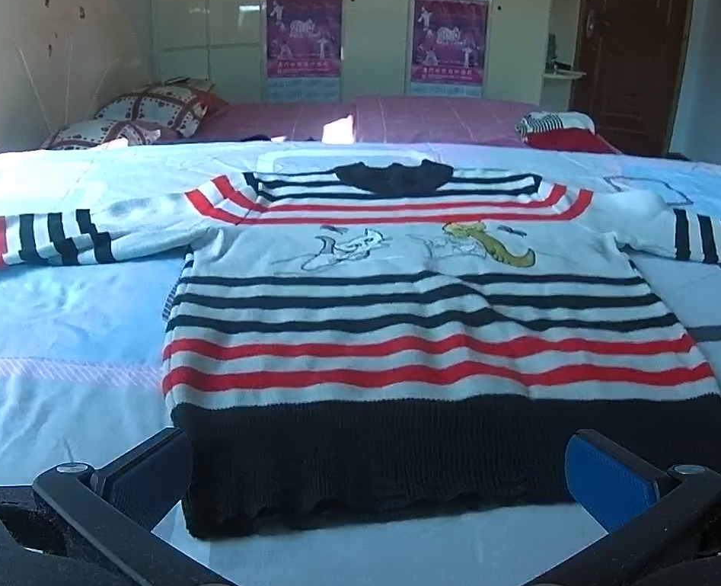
Operator: what depth is the spot at (x=292, y=307) at
Don't use digits.
Robot: Forty-eight centimetres.
Operator: Please determine whether the spot at (x=614, y=83) is closer to the camera than the spot at (x=327, y=28). Reply YES or NO.
Robot: NO.
Operator: which one is more distant the spot at (x=542, y=81) or the spot at (x=582, y=517)
Robot: The spot at (x=542, y=81).
Operator: Which one is less deep in the scene, the spot at (x=230, y=32) or the spot at (x=118, y=38)?
Robot: The spot at (x=118, y=38).
